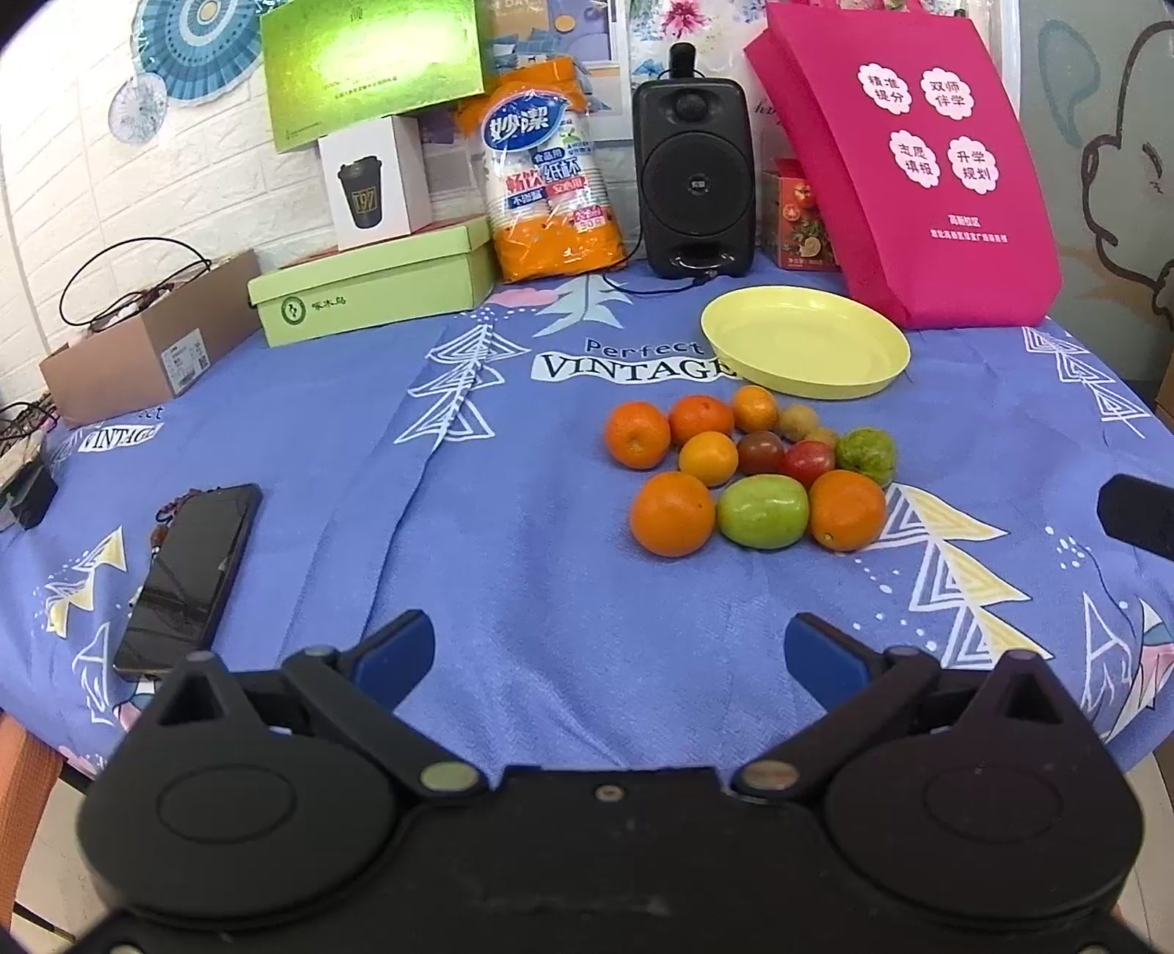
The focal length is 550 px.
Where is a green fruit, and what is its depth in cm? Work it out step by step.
Pixel: (763, 511)
Endpoints: (716, 512), (809, 512)
Size in the image = 809 - 716 = 93 px
Actual size: about 4.7 cm
Depth = focal length * actual size / size in the image = 550 * 4.7 / 93 = 27.8 cm
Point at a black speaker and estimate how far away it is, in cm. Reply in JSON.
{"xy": [694, 175], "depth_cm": 50.7}
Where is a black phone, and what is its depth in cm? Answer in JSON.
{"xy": [191, 577], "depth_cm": 27.2}
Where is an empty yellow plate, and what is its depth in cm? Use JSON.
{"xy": [805, 351], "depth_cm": 43.9}
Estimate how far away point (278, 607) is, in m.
0.264
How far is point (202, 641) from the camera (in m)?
0.237
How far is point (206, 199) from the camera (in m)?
0.570
